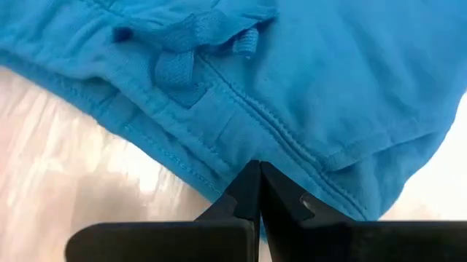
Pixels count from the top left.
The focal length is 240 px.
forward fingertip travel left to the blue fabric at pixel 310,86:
0.033 m
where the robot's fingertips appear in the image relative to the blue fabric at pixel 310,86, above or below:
below
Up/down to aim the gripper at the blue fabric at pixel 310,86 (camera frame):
up
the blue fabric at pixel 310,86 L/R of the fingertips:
right
